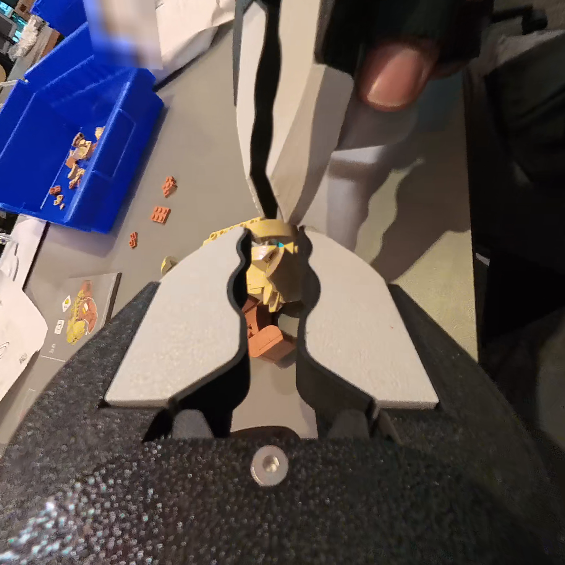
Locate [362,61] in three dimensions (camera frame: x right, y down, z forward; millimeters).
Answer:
(27, -75, 98)

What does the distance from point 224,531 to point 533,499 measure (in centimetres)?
4.9

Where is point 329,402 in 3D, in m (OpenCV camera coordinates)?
(0.010, 0.026, 0.072)

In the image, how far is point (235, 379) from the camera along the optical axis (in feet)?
0.24

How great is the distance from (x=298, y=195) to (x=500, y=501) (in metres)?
0.10

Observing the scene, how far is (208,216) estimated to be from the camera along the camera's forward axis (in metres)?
0.27

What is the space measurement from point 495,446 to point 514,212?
0.33 m

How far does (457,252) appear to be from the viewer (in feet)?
0.51

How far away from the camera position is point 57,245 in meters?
0.44

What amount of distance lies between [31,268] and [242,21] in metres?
0.51

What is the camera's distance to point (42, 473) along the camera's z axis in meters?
0.05

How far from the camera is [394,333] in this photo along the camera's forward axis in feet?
0.26

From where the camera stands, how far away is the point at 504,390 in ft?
0.94

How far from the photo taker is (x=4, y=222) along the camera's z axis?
5.625 feet

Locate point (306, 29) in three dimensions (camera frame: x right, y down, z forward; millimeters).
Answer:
(7, -80, 89)

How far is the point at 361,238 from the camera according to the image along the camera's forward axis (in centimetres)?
18.4

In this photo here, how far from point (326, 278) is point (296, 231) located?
4.3 cm
